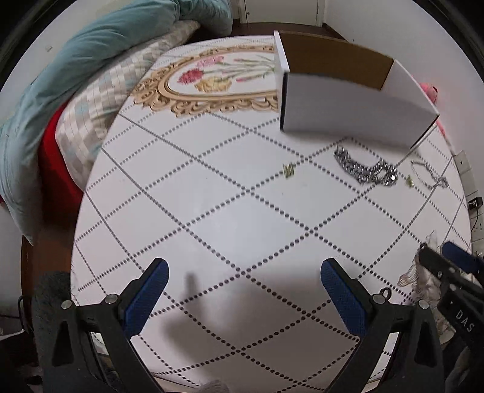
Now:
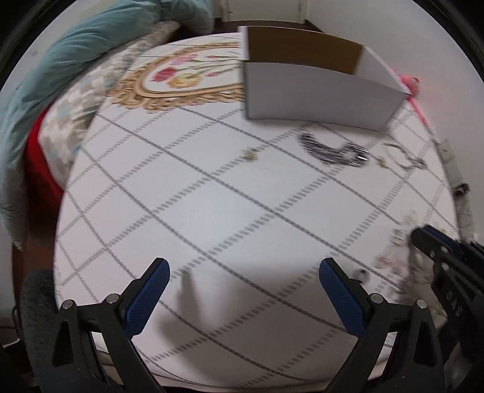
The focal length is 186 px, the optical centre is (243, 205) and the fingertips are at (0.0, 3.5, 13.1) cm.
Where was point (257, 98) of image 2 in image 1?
[293, 111]
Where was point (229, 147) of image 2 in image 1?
[263, 159]
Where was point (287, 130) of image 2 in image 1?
[322, 145]
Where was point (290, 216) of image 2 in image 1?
[323, 234]
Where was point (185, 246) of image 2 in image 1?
[217, 260]
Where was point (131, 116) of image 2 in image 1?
[157, 119]
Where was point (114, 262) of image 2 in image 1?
[138, 270]
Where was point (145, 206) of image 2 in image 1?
[173, 216]
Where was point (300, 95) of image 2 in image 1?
[338, 111]
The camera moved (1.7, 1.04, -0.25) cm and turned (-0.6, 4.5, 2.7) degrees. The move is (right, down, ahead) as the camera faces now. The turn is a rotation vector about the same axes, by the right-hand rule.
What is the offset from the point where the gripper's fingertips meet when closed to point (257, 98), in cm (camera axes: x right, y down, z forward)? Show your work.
Same point in image 1: (293, 111)
Lens distortion: too large to triangulate
Depth by eye ≈ 15.1 cm
Right of the camera ≈ 1.2 cm
Down from the camera ≈ -9.9 cm
Offset = (right, down, depth) − fingertips = (1.2, -9.9, 15.1) − (0.0, 3.5, 13.1) = (1.2, -13.4, 2.0) cm
Would closing now pinch that exact spot? no
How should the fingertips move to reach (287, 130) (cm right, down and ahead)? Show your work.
Same point in image 1: (322, 145)
Lens distortion: too large to triangulate
Depth by eye ≈ 17.2 cm
Right of the camera ≈ 4.4 cm
Down from the camera ≈ -7.5 cm
Offset = (right, down, depth) − fingertips = (4.4, -7.5, 17.2) − (0.0, 3.5, 13.1) = (4.4, -11.0, 4.1) cm
Would closing now pinch that exact spot? no
